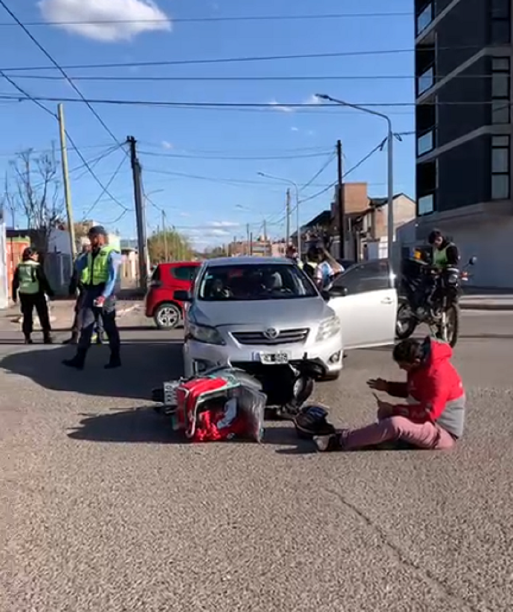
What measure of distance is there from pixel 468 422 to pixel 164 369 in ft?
15.2

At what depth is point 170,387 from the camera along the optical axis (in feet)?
20.6

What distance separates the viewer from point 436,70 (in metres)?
38.5

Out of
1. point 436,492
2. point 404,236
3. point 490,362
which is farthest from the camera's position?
point 404,236

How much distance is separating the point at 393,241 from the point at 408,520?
30.5m

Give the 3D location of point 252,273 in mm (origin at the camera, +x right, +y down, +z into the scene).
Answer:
(-56, -413, 9156)

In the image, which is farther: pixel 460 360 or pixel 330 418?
pixel 460 360

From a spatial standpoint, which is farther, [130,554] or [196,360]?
[196,360]

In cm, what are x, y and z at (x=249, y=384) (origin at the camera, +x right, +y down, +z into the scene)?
(-6, 67, 622)

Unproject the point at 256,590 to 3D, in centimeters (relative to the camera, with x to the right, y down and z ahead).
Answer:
(0, 133, 340)

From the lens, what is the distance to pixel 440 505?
4.51m

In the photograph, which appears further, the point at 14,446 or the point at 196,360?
the point at 196,360

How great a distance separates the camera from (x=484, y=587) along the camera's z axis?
341 centimetres

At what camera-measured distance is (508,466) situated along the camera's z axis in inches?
208

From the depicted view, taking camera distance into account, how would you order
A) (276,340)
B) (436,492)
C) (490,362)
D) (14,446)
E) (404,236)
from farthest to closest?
1. (404,236)
2. (490,362)
3. (276,340)
4. (14,446)
5. (436,492)

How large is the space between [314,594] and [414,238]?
42.6m

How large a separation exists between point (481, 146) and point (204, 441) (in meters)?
31.2

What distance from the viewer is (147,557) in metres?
3.81

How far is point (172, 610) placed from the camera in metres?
3.23

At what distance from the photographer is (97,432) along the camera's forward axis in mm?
6441

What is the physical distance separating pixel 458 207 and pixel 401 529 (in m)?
33.7

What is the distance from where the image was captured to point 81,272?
9.98 meters

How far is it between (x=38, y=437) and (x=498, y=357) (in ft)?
22.5
